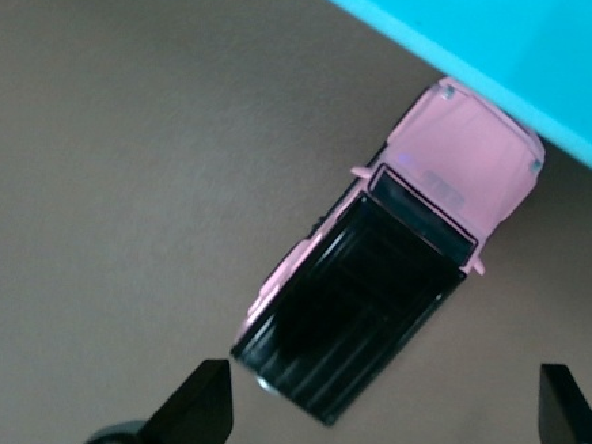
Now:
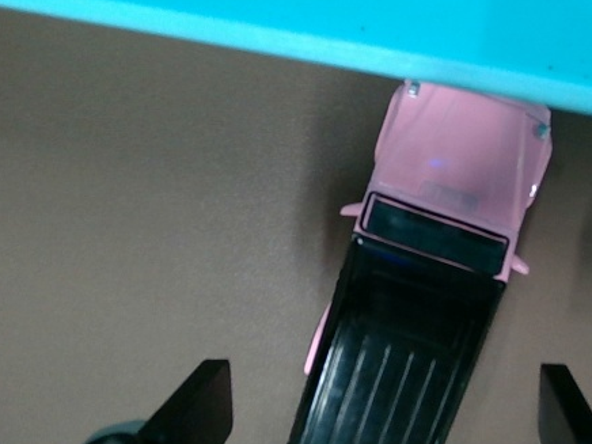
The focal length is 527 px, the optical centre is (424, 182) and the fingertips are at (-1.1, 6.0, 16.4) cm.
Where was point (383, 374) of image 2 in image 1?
[337, 314]
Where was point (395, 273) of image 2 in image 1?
[383, 236]
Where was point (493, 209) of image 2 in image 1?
[474, 213]
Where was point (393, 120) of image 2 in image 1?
[421, 111]
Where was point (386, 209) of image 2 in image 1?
[389, 181]
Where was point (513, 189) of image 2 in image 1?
[495, 203]
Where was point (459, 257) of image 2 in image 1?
[435, 241]
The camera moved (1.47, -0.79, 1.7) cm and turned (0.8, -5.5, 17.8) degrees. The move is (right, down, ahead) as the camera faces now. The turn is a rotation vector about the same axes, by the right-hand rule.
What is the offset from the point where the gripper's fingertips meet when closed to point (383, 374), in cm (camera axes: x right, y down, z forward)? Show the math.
Same point in image 1: (337, 314)
Lens distortion: small
Without the rotation = (337, 314) rotated by (-0.8, 5.5, -17.8) degrees = (433, 333)
Shift in x = 433 - 383 = 50 px
Pixels from centre = 433 - 424 = 9 px
Depth = (focal length * move right - pixels from centre * move ahead) / shift = (527 * 1.47 - 9 * 1.7) / 50 = (774.69 - 15.3) / 50 = 759.39 / 50 = 15.2 cm
Right of the camera = (x - centre x) * depth / focal length = (383 - 424) * 15.2 / 527 = -1.2 cm
Down from the camera = (y - centre y) * depth / focal length = (374 - 182) * 15.2 / 527 = 5.5 cm
From the fingertips = (right, down, depth) - fingertips = (-1.2, 5.5, 15.2) - (-1.1, 6.0, 16.4) = (-0.1, -0.5, -1.2) cm
If I closed now, would that point be between the fingertips? yes
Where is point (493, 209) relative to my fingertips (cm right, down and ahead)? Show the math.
Same point in image 1: (474, 213)
Lens distortion: small
Without the rotation = (474, 213) rotated by (-0.8, 5.5, -17.8) degrees = (533, 196)
Shift in x = 533 - 493 = 40 px
Pixels from centre = 533 - 424 = 109 px
Depth = (focal length * move right - pixels from centre * move ahead) / shift = (527 * 1.47 - 109 * 1.7) / 40 = (774.69 - 185.3) / 40 = 589.39 / 40 = 14.7 cm
Right of the camera = (x - centre x) * depth / focal length = (493 - 424) * 14.7 / 527 = 1.9 cm
Down from the camera = (y - centre y) * depth / focal length = (209 - 182) * 14.7 / 527 = 0.8 cm
From the fingertips = (right, down, depth) - fingertips = (1.9, 0.8, 14.7) - (-1.1, 6.0, 16.4) = (3.0, -5.2, -1.7) cm
If I closed now, would that point be between the fingertips? no
